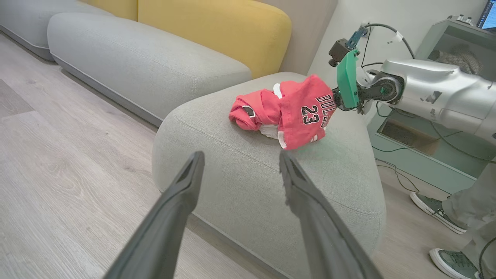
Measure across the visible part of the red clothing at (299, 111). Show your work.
Physical size: about 19.3 cm
Edges: (243, 129), (333, 101)
Size in the image = sqrt((333 - 243)^2 + (129 - 101)^2) = 94 px
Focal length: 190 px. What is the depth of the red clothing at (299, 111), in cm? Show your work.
Distance from the camera = focal length * physical size / size in the image = 190 * 19.3 / 94 = 39.0 cm
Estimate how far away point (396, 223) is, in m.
0.839
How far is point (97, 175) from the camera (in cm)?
62.9
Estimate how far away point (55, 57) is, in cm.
108.7
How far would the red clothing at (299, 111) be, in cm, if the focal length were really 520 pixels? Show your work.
Distance from the camera = focal length * physical size / size in the image = 520 * 19.3 / 94 = 106.8 cm
